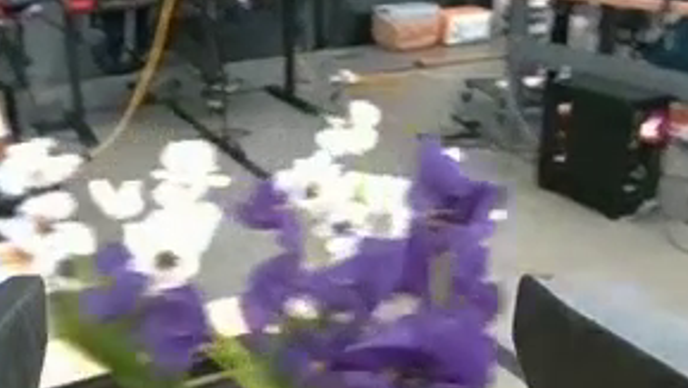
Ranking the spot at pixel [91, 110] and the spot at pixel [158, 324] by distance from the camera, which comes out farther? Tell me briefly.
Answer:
The spot at pixel [91, 110].
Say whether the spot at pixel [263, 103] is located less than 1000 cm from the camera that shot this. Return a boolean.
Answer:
true
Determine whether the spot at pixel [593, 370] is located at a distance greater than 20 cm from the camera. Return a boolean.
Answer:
false
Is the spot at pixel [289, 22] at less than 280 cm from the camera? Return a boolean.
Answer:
false
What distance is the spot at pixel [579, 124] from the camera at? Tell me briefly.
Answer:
Roughly 338 cm.
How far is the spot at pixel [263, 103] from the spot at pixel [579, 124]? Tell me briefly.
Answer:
About 205 cm.
